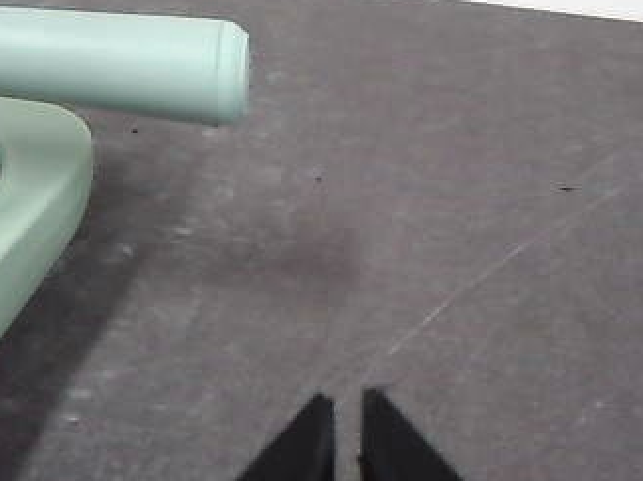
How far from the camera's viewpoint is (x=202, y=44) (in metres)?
0.26

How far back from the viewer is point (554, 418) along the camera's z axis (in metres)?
0.32

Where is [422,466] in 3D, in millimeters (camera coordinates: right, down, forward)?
(11, 25, 99)

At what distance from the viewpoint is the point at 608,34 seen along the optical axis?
676mm

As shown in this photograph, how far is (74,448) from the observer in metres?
0.29

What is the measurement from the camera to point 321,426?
11.1cm

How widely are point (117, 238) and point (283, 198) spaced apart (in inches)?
3.27

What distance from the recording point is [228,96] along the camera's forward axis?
264 millimetres

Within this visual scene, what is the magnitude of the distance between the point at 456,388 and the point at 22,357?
0.16 metres

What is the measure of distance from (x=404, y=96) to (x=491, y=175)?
0.342 ft

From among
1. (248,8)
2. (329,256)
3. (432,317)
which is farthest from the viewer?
(248,8)

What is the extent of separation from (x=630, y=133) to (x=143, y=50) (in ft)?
1.16

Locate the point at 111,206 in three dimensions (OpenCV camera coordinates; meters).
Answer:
(-0.096, -0.016, 0.411)

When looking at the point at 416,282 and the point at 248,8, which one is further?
the point at 248,8

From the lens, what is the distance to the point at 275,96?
20.91 inches

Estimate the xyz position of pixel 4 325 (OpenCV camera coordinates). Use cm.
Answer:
(-10.2, 2.7, 29.3)

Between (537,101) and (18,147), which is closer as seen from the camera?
(18,147)

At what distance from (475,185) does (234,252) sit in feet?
0.46

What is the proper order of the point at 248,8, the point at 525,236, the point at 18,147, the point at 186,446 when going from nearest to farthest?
the point at 186,446
the point at 18,147
the point at 525,236
the point at 248,8

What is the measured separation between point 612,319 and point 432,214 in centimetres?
10.1

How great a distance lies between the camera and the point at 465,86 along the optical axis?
56.7 centimetres

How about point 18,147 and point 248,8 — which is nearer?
point 18,147

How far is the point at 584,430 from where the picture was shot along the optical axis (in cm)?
31.4
